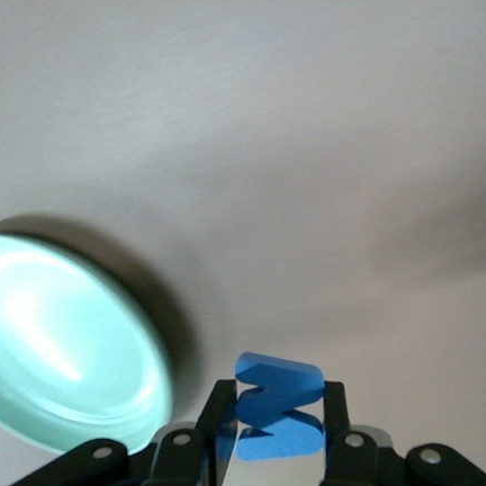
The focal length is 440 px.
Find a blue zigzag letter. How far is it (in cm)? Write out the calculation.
Pixel: (277, 375)
Edges: (279, 359), (282, 457)
Size in the image = √((282 - 279)² + (457 - 359)²) = 98 px
True size ≈ 3.3 cm
Distance from the camera = focal length × true size / size in the image = 440 × 3.3 / 98 = 14.8 cm
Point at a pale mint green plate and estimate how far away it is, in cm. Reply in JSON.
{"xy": [43, 339], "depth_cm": 33.1}
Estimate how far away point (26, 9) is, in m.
0.224
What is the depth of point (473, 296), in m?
0.244
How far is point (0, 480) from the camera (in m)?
0.457
